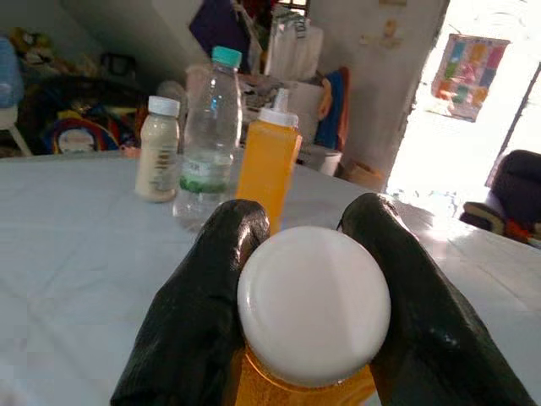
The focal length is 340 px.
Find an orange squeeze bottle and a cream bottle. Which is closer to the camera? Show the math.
Orange squeeze bottle: at (266, 160), depth ≈ 32.0 cm
Cream bottle: at (160, 149), depth ≈ 42.5 cm
Compare the depths: 32.0 < 42.5
Closer to the camera: orange squeeze bottle
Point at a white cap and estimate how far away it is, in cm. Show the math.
Position in the image: (313, 303)
Opposite edges: (272, 236), (354, 373)
Span in pixels = sqrt((354 - 272)^2 + (373 - 236)^2) = 160 px
Actual span ≈ 2.9 cm
Depth = focal length * actual span / span in pixels = 340 * 2.9 / 160 = 6.2 cm
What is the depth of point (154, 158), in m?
0.426
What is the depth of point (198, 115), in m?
0.365
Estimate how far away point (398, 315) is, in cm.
6.1
